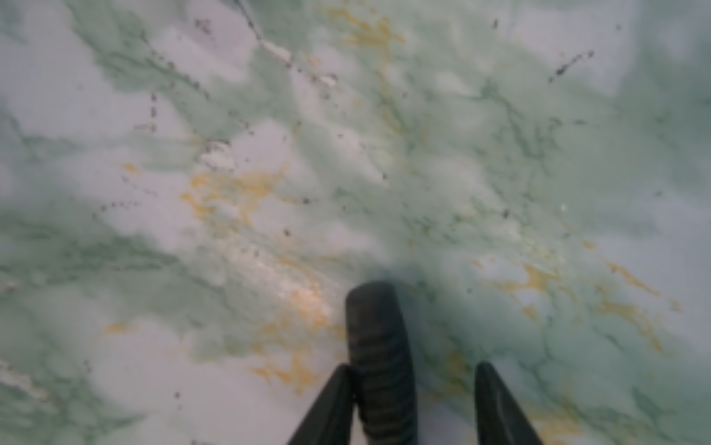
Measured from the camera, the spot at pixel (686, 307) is 0.087 metres away.
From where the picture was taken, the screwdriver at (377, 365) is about 0.091 metres away.
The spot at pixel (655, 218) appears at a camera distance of 0.085 metres.
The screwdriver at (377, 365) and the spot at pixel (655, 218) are 0.095 metres apart.
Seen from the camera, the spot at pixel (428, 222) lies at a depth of 0.098 metres.
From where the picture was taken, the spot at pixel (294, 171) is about 0.104 metres away.
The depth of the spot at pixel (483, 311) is 0.099 metres.
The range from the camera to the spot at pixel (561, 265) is 0.093 metres.
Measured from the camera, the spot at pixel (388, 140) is 0.097 metres away.
